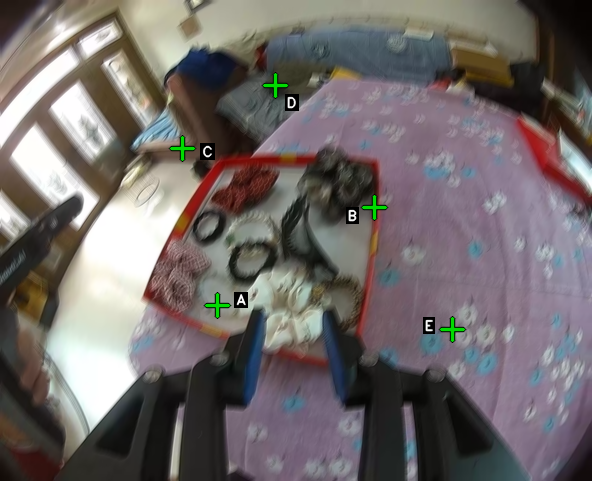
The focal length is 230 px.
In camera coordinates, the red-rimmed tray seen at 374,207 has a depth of two hundred sixty-six millimetres.
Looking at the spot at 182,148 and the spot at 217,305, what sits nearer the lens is the spot at 217,305.
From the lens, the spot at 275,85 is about one thousand three hundred forty-seven millimetres away.
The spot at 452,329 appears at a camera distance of one hundred eighty-three millimetres.
